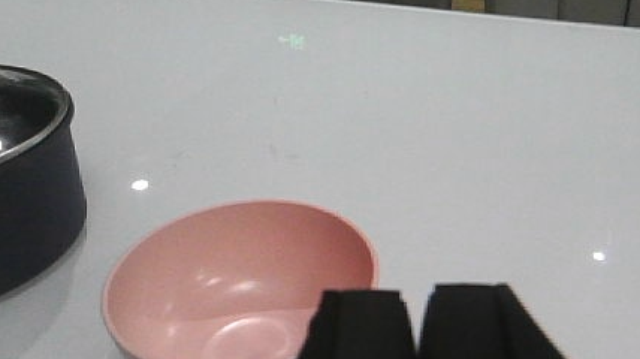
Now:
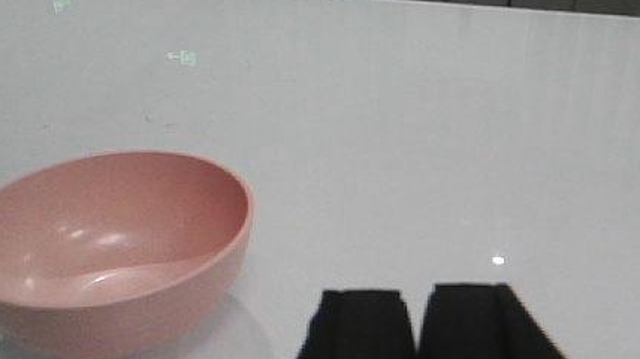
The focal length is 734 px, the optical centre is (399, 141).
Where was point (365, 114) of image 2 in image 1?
[480, 150]
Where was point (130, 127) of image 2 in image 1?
[256, 158]
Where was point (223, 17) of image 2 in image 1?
[341, 36]
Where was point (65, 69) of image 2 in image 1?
[195, 92]
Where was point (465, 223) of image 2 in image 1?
[583, 281]
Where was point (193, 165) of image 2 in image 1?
[318, 217]
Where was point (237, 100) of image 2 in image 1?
[354, 131]
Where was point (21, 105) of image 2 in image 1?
[157, 130]
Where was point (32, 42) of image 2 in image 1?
[166, 62]
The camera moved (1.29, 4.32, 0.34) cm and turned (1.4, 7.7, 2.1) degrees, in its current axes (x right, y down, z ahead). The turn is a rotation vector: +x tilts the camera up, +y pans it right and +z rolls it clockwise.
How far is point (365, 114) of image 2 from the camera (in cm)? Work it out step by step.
Match in image 1: (480, 150)
Lens distortion: small
With the camera's turn undone = (480, 150) rotated by (-1.4, -7.7, -2.1) degrees = (382, 167)
Disparity in y = 167 - 114 = 53 px
Pixels from centre = 167 - 141 = 26 px
Depth = (focal length * move down - pixels from centre * move ahead) / disparity = (734 * 4.32 - 26 * 0.34) / 53 = (3170.88 - 8.84) / 53 = 3162.04 / 53 = 59.7 cm
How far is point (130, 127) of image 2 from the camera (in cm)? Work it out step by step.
Match in image 1: (256, 158)
Lens distortion: small
With the camera's turn undone = (256, 158) rotated by (-1.4, -7.7, -2.1) degrees = (151, 184)
Disparity in y = 184 - 127 = 57 px
Pixels from centre = 184 - 141 = 43 px
Depth = (focal length * move down - pixels from centre * move ahead) / disparity = (734 * 4.32 - 43 * 0.34) / 57 = (3170.88 - 14.62) / 57 = 3156.26 / 57 = 55.4 cm
